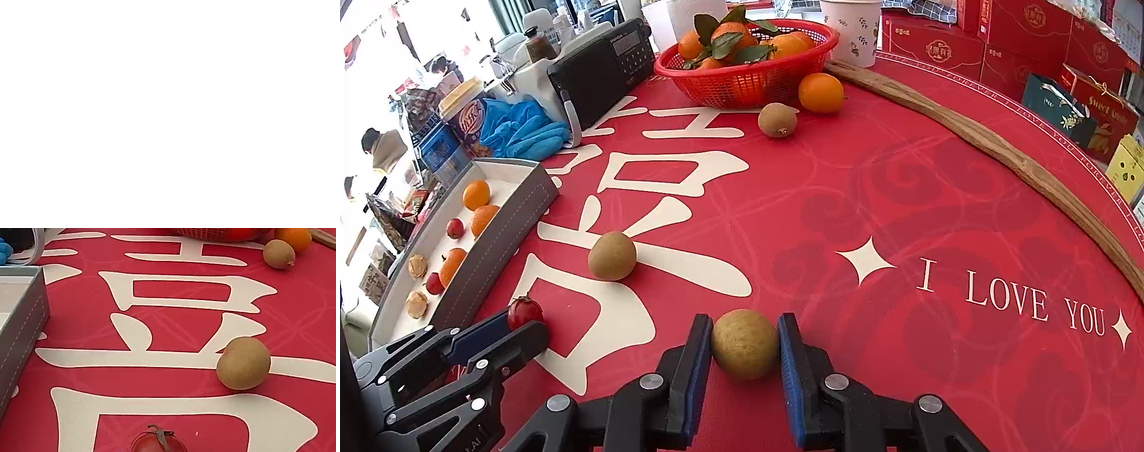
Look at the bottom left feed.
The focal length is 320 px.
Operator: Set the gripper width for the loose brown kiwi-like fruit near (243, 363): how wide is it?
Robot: 1.1in
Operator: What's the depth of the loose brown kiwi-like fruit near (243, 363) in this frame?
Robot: 5.7in
